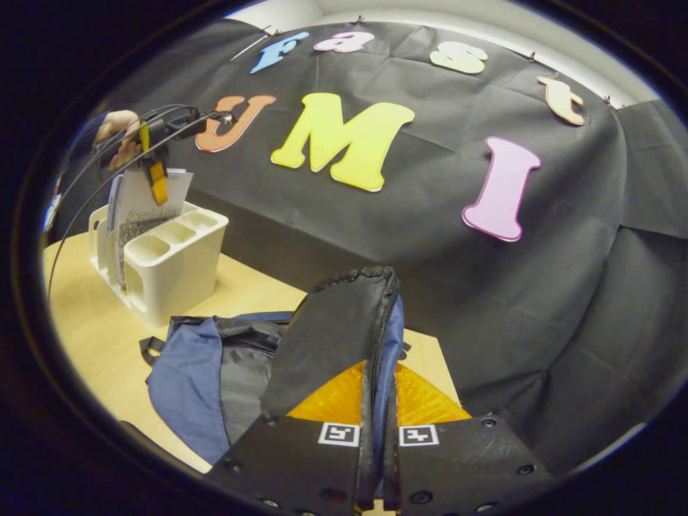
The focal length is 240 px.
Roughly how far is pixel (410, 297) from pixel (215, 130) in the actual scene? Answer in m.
About 0.96 m.

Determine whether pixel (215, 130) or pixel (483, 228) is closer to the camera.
Pretty sure it's pixel (483, 228).

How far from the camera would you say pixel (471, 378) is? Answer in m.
It's about 0.55 m away.

